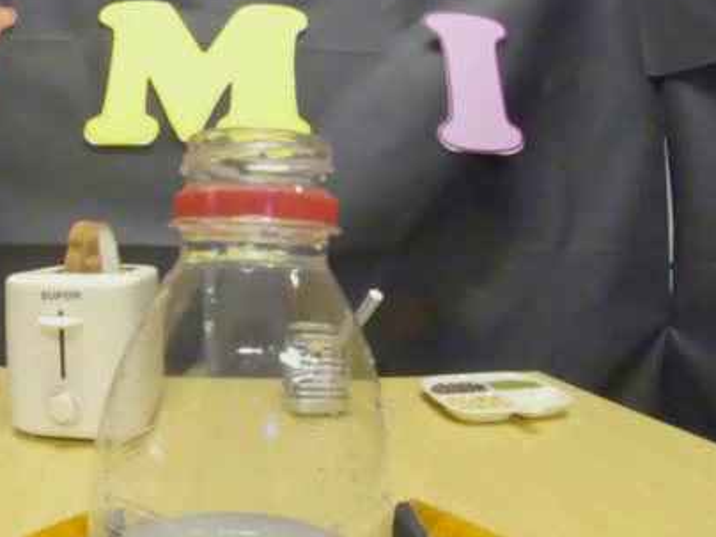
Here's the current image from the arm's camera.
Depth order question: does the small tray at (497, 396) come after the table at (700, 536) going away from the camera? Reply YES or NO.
YES
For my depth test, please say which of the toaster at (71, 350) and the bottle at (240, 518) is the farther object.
The toaster sits farther back.
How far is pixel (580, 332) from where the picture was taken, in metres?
About 0.955 m.
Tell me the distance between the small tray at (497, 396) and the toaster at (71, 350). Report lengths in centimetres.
I'd say 44.8 cm.
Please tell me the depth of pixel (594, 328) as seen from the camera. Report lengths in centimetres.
96.1 cm or so.
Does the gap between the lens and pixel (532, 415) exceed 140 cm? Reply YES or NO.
NO
